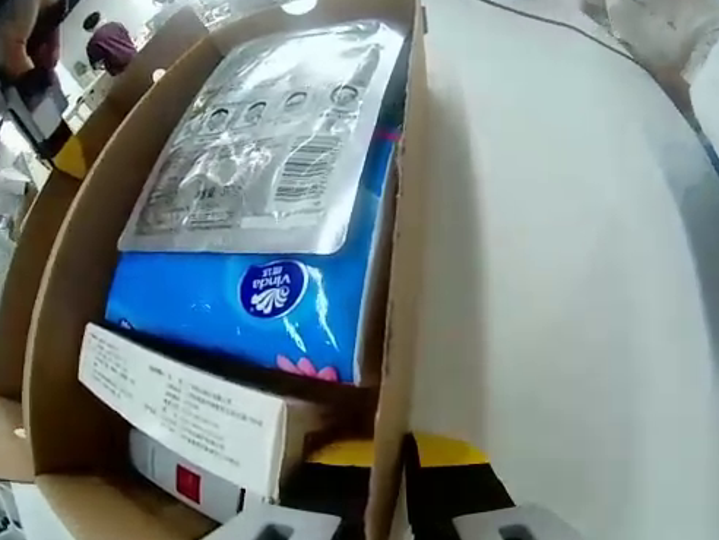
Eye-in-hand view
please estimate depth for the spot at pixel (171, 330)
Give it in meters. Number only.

0.095

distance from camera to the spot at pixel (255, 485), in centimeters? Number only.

6.2

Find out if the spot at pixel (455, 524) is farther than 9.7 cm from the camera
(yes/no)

no

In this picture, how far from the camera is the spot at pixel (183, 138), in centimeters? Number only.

13.4

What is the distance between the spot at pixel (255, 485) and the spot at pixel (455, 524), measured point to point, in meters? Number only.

0.051

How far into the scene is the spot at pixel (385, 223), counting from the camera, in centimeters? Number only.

9.4

